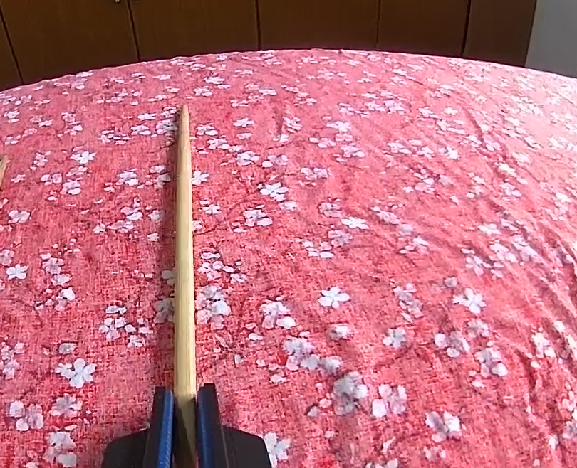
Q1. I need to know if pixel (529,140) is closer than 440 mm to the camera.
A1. yes

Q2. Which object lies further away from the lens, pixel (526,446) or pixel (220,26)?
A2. Pixel (220,26).

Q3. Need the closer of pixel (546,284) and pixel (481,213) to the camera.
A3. Pixel (546,284), by the look of it.

